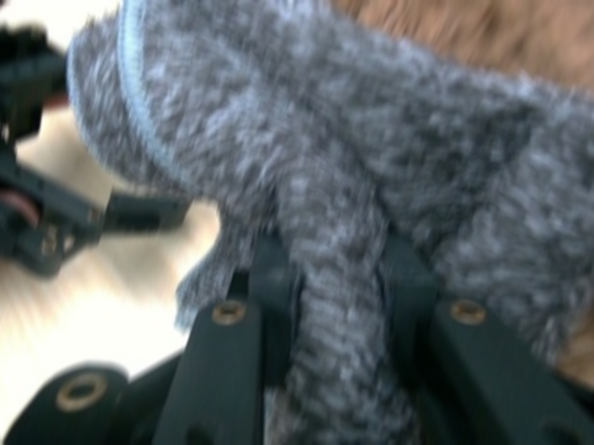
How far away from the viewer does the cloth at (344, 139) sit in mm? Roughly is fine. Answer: 103 millimetres
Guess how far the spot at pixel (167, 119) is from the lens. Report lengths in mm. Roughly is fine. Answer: 94 millimetres
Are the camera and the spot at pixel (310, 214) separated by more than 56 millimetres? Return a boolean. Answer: True
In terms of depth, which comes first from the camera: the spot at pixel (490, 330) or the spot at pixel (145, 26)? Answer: The spot at pixel (490, 330)
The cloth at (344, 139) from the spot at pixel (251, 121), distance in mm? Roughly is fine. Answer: 24 millimetres
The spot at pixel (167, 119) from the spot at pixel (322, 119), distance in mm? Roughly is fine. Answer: 38 millimetres
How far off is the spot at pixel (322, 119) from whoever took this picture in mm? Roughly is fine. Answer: 103 millimetres
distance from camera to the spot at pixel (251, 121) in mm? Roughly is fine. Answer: 94 millimetres
